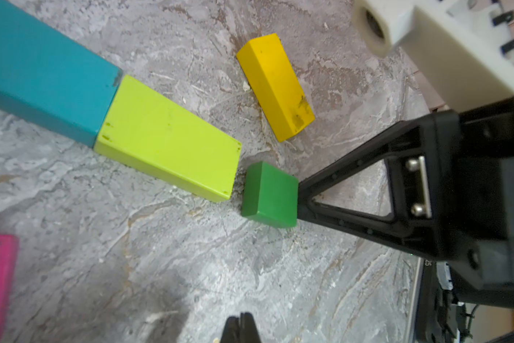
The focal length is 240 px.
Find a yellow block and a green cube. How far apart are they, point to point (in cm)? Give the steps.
Yellow block: at (261, 57), depth ≈ 14.7 cm
Green cube: at (269, 205), depth ≈ 13.0 cm
Difference across the image ≈ 8.2 cm
Depth difference = 14.7 − 13.0 = 1.7 cm
Total distance = √(difference across the image² + depth difference²) = √(8.2² + 1.7²) = 8.4 cm
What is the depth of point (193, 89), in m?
0.131
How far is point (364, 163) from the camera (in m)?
0.130
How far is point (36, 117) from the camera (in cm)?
8.2
